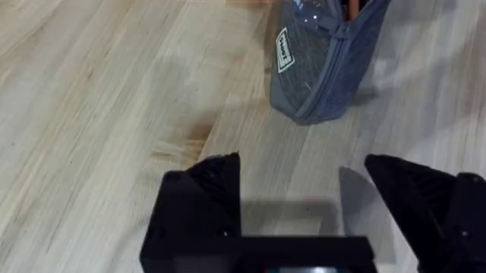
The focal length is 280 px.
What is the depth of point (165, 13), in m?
0.32
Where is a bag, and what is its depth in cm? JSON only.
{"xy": [326, 45], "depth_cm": 21.0}
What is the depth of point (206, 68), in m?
0.30
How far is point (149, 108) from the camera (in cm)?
28.5
